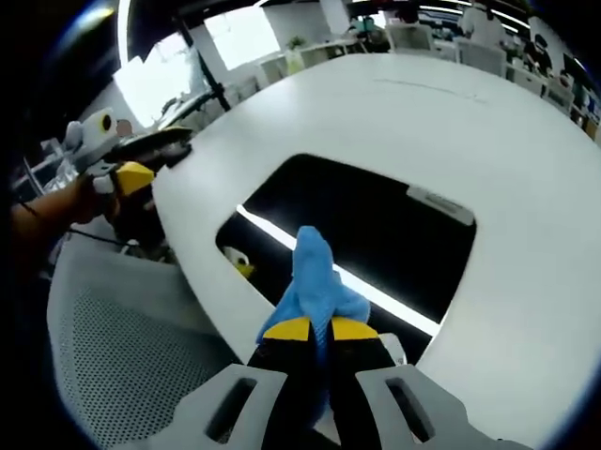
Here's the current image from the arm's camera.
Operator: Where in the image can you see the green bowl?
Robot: Not in frame
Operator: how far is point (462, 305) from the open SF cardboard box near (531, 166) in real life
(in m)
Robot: Not in the image
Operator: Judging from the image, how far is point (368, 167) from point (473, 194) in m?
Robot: About 0.122 metres
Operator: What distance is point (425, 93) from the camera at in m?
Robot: About 0.298 metres
